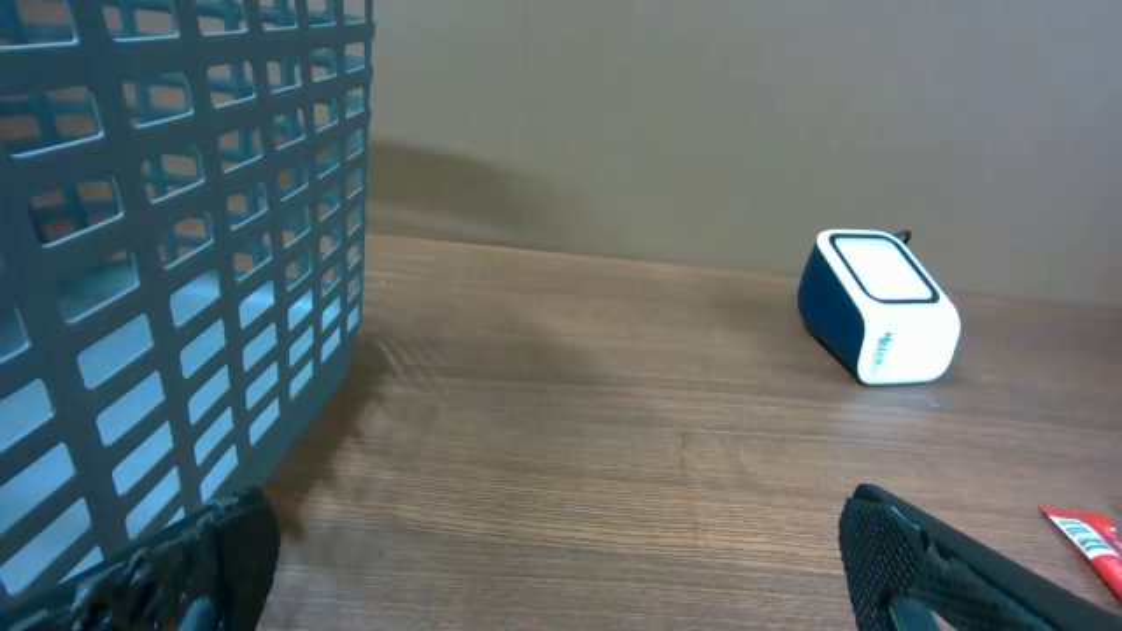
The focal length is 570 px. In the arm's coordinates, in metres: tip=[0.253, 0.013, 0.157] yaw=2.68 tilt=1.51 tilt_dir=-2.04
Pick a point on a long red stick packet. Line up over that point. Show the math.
Long red stick packet: pixel (1089, 528)
Going straight down, the gripper lands: below the picture
Error right in the picture ≈ 0.334 m
Error up in the picture ≈ 0.167 m
Picture right, in the arm's axes = (cos(yaw), sin(yaw)) = (cos(2.68), sin(2.68)) = (-0.895, 0.445)
Picture up, in the arm's axes = (-sin(yaw), cos(yaw)) = (-0.445, -0.895)
Move = error right × picture right + error up × picture up = 0.334 × (-0.895, 0.445) + 0.167 × (-0.445, -0.895) = (-0.373, -0.001) m
Goal = tip + move = (0.253, 0.013) + (-0.373, -0.001) = (-0.120, 0.012) m
Length of the move = √((-0.373)² + (-0.001)²) = 0.373 m
Lined up before the move (within 0.02 m)? 0.373 ≥ 0.02, so no
